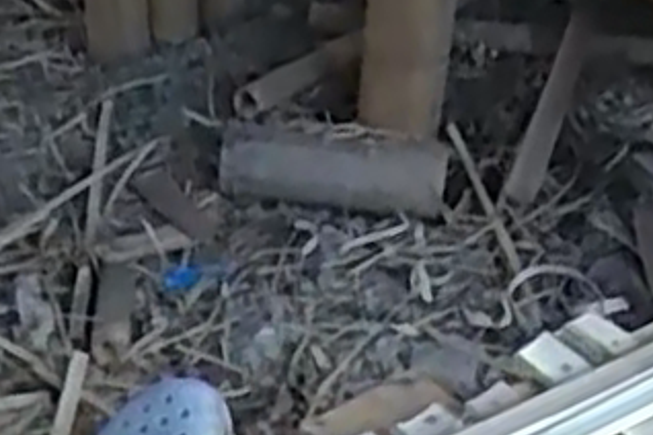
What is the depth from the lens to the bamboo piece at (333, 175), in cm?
154.0
